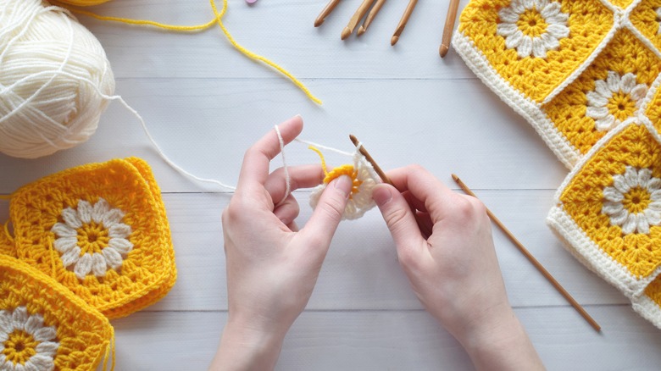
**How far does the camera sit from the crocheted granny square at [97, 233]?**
roughly 68.3 cm

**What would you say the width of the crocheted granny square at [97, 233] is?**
roughly 10.8 cm

